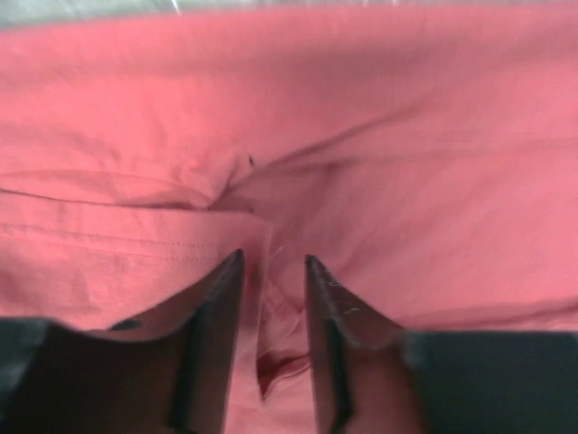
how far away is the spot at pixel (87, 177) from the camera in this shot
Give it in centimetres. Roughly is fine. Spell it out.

sixteen centimetres

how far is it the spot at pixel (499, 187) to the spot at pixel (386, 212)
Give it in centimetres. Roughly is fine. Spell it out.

seven centimetres

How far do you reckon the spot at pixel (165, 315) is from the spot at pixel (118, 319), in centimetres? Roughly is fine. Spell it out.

eleven centimetres

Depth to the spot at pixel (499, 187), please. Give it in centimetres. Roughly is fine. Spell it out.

nineteen centimetres

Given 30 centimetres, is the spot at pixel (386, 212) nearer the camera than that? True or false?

true

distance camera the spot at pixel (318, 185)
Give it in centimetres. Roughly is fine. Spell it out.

eighteen centimetres

